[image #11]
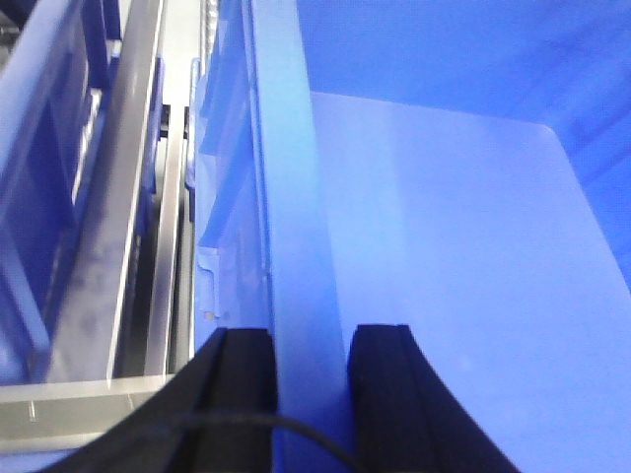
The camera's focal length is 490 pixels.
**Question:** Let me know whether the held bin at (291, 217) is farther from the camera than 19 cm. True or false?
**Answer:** false

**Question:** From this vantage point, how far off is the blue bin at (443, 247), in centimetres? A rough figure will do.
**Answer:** 33

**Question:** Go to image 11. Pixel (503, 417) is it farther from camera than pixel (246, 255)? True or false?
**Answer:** true

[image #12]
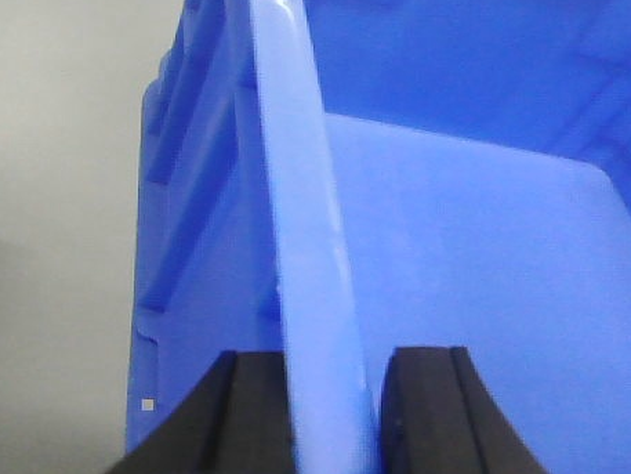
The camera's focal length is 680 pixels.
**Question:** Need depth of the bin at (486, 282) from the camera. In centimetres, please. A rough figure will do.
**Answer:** 38

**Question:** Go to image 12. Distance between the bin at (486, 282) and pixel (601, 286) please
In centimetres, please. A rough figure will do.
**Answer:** 8

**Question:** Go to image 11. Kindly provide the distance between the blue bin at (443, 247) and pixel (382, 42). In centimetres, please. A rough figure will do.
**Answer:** 14

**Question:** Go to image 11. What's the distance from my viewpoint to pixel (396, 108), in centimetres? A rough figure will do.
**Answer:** 37

